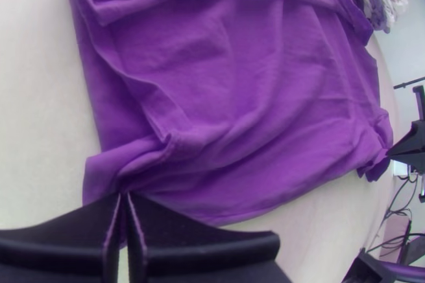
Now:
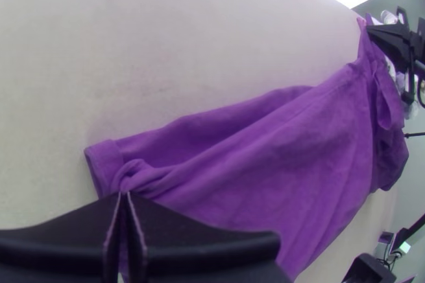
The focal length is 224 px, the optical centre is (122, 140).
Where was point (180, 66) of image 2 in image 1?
out of view
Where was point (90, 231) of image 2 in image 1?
on the gripper
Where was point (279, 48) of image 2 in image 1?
out of view
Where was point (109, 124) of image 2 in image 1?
out of view
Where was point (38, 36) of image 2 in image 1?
out of view
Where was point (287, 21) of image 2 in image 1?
out of view
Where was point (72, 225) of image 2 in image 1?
on the gripper
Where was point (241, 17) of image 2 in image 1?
out of view
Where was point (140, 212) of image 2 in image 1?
on the gripper
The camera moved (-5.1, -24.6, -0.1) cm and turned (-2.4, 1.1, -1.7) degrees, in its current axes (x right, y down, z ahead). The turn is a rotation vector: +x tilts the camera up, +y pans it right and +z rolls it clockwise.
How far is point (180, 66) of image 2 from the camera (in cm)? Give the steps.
Same point in image 1: out of view, so can't triangulate
Depth by eye ~ 14.7 cm
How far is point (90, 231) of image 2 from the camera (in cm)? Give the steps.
Same point in image 1: it moves with the camera, so can't triangulate
Depth by eye ~ 5.5 cm
